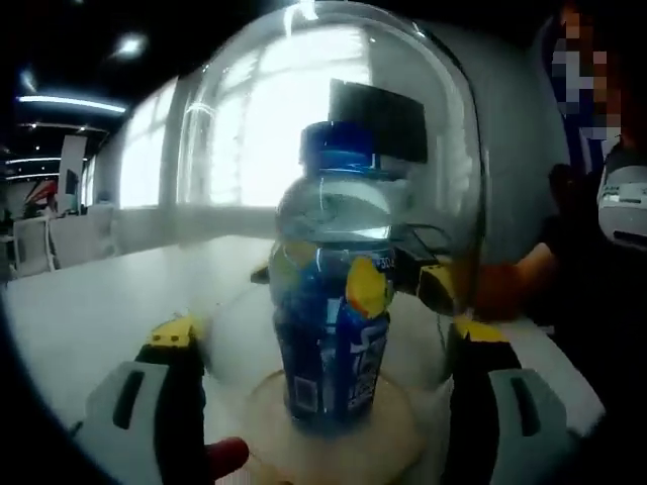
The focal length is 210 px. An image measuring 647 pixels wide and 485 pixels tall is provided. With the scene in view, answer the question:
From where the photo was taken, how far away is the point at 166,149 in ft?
5.952

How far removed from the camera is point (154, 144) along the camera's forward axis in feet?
6.152

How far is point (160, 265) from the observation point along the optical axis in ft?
1.709
